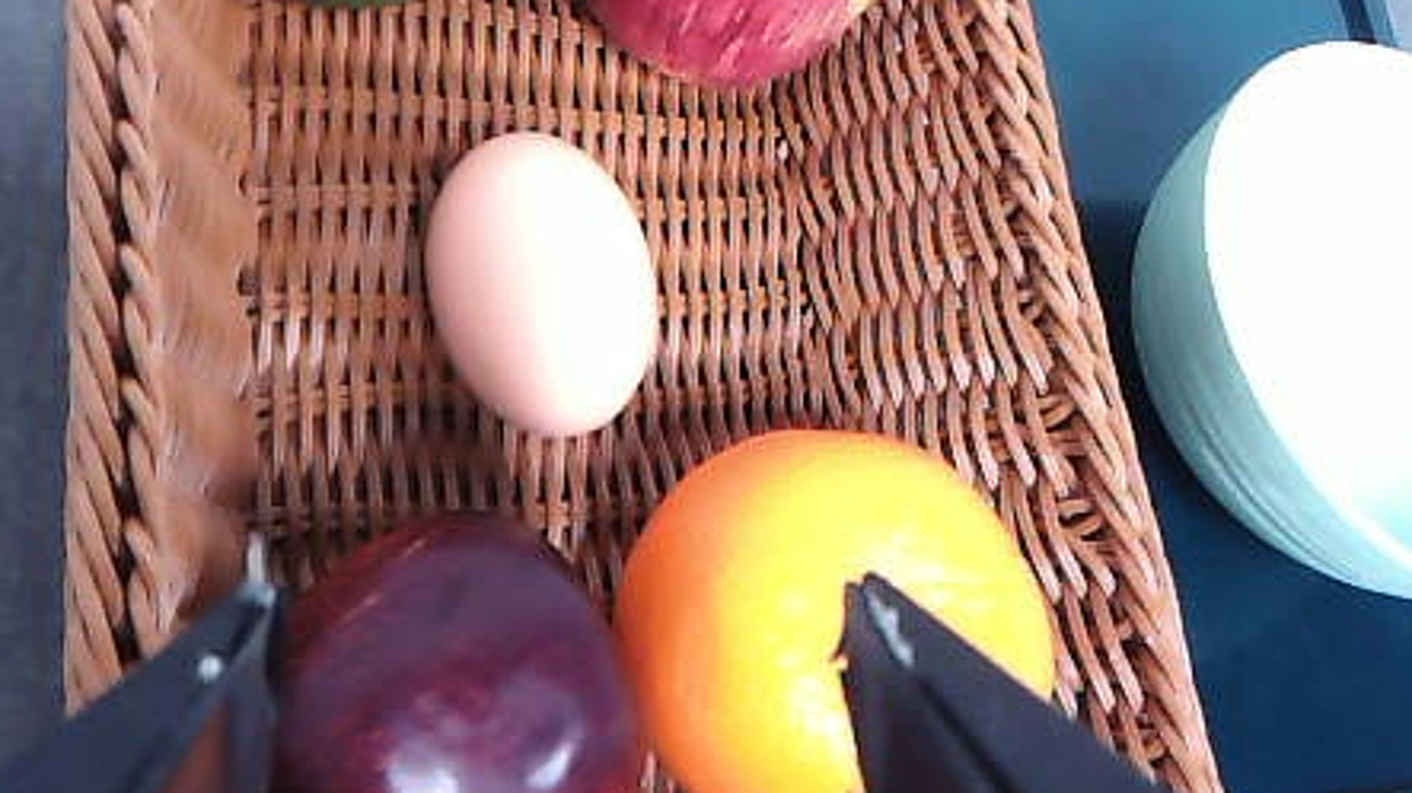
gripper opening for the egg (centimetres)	4.4
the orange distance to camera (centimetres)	24.5
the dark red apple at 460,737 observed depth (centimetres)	21.2
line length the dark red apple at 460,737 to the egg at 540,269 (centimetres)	9.0
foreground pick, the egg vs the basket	egg
